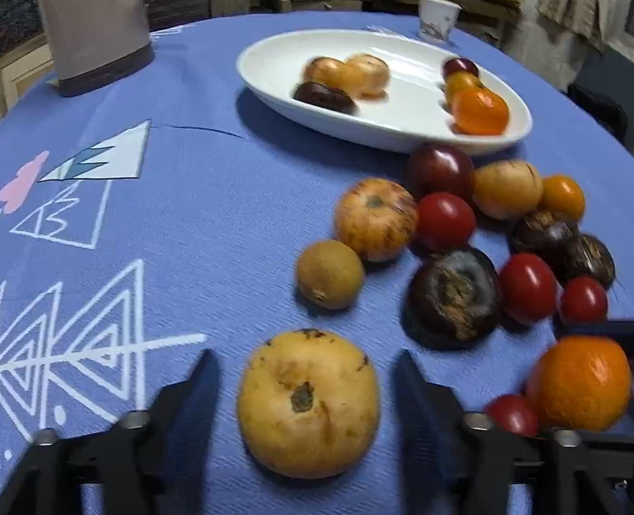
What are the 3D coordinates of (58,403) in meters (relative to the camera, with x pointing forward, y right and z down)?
(0.100, -0.114, 0.063)

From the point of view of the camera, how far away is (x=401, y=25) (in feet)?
1.738

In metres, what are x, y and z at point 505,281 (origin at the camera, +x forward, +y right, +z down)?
(0.130, 0.084, 0.010)

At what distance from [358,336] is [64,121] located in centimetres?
37.9

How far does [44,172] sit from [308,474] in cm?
29.9

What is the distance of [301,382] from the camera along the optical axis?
0.088 meters

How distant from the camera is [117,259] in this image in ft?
0.498

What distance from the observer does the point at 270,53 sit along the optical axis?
0.274 meters

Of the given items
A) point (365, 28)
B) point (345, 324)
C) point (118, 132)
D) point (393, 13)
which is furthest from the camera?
point (393, 13)

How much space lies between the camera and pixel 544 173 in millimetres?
221

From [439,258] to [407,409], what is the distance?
64 mm

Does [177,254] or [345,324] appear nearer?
[345,324]

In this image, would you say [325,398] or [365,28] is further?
[365,28]

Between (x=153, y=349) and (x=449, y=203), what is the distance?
149mm

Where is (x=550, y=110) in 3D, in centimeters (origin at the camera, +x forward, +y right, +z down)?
(32.3, 31.1, -19.8)

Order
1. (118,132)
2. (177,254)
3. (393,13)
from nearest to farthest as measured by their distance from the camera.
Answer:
(177,254) → (118,132) → (393,13)

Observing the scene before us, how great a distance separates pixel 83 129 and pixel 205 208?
0.686ft

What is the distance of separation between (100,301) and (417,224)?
0.157m

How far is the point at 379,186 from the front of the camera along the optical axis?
5.78 inches

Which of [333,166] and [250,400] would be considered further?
[333,166]

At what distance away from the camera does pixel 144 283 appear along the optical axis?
0.143 metres

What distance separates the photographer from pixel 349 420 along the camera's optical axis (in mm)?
83

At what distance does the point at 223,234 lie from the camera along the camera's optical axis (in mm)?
164
